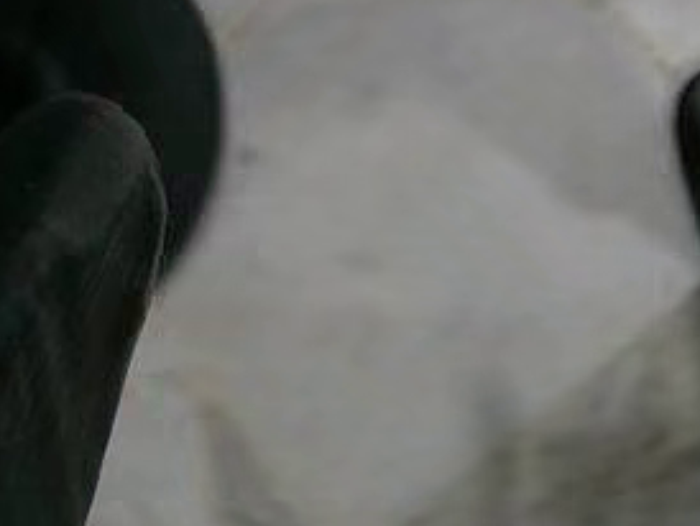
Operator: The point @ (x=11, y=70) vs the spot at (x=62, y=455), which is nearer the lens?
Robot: That would be the spot at (x=62, y=455).
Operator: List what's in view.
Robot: There are dark gripper-like parts at the left and right edges and a blurry pale grey surface with darker, mottled patches.
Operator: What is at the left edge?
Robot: It is a dark, rounded part that looks like a gripper finger.
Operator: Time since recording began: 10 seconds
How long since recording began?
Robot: It has been 10 seconds since recording began.
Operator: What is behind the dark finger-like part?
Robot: A blurry, pale grey surface
